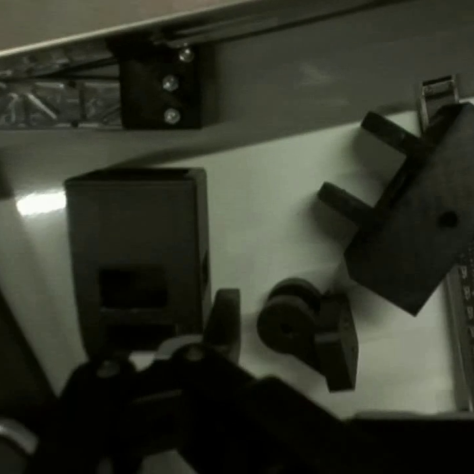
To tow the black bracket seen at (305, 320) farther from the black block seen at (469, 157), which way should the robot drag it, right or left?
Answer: left
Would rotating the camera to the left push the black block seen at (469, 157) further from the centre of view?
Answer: yes
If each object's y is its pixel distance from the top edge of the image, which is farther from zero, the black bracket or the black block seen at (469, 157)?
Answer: the black bracket
